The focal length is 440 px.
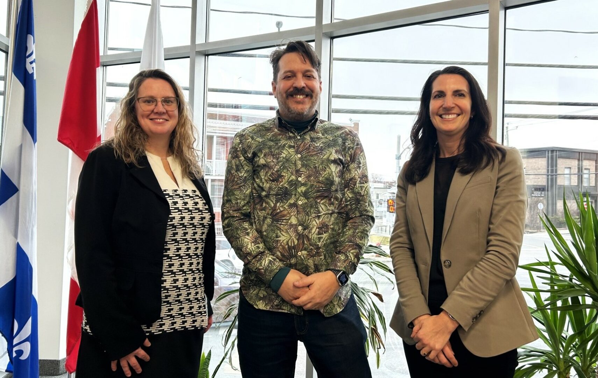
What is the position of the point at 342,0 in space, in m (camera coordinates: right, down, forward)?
(0.30, -1.32, 3.12)

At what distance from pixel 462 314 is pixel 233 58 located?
9.12ft

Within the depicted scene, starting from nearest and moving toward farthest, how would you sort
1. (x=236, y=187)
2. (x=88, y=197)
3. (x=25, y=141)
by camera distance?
(x=88, y=197), (x=236, y=187), (x=25, y=141)

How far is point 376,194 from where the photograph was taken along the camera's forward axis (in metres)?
3.07

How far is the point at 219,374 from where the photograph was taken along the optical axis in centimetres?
347

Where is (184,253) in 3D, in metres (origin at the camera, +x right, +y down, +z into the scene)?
(-0.45, 0.25, 1.72)

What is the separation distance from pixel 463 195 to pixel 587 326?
0.85 metres

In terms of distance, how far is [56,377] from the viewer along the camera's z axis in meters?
3.58

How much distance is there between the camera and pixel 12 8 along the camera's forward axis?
11.6ft

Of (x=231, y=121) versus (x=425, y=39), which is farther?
(x=231, y=121)

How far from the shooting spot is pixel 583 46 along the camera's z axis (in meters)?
2.42

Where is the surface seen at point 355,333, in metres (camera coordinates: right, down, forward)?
(0.23, 0.59, 1.83)

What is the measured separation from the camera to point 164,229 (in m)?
1.65

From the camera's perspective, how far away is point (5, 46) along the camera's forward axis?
3396 millimetres

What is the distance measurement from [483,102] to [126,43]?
11.0 feet

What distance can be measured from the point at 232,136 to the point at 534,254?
7.64ft

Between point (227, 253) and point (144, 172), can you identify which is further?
point (227, 253)

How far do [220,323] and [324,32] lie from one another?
2.10m

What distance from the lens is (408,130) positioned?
2.98 meters

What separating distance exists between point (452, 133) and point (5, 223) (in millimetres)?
2648

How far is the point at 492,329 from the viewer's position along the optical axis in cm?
151

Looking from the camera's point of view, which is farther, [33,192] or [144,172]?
[33,192]

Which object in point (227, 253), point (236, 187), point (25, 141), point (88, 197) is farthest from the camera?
point (227, 253)
